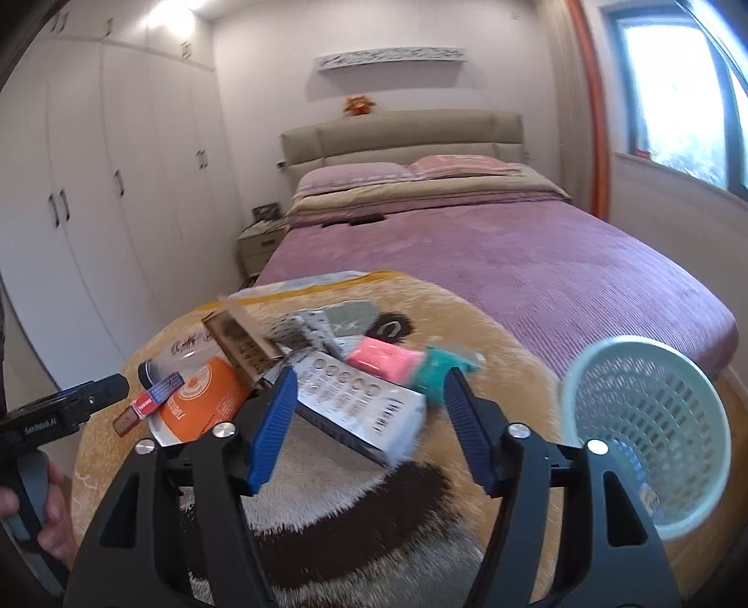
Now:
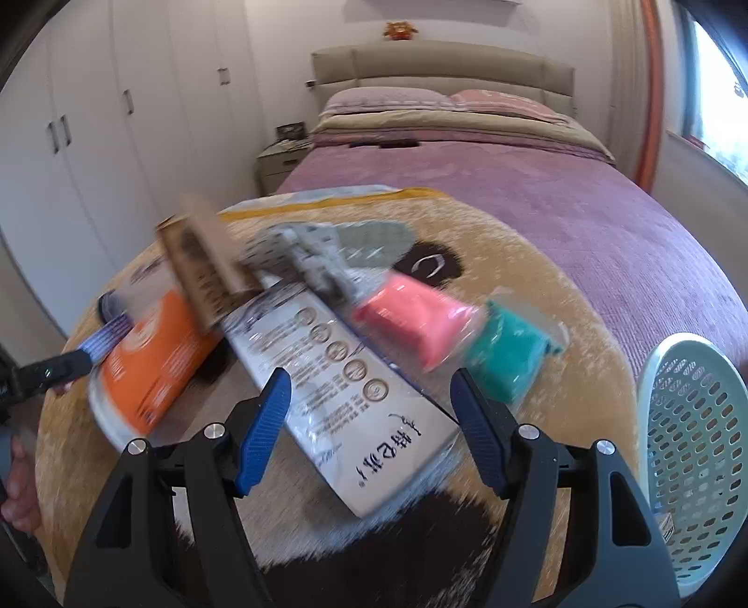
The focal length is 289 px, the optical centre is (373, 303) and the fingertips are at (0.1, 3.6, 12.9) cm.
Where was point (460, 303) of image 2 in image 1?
[410, 350]
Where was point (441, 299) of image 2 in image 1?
[397, 350]
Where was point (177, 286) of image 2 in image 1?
[221, 356]
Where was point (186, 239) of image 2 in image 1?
[226, 326]
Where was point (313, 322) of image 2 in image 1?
[325, 366]
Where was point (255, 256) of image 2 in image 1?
[277, 333]
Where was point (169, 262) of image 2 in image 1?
[212, 341]
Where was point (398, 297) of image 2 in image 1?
[369, 352]
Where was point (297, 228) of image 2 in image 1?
[303, 315]
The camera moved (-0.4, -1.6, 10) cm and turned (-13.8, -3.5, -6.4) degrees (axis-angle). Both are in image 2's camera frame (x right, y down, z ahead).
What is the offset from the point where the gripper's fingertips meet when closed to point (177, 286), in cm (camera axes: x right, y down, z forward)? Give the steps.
In image 1: (221, 356)
Lens distortion: too large to triangulate
Depth by eye ~ 16.1 cm
Right of the camera ~ -13.2 cm
Down from the camera ~ -1.1 cm
From the fingertips = (right, down, depth) - fingertips = (-13.2, -1.1, 16.1) - (0.1, 3.6, 12.9) = (-13.3, -4.7, 3.2) cm
Between the fingers? no
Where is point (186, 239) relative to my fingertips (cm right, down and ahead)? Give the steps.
In image 1: (226, 326)
Lens distortion: too large to triangulate
Depth by eye ~ 15.4 cm
Right of the camera ~ -12.0 cm
Down from the camera ~ -4.1 cm
From the fingertips = (right, down, depth) - fingertips = (-12.0, -4.1, 15.4) - (0.1, 3.6, 12.9) = (-12.1, -7.7, 2.5) cm
Between the fingers? no
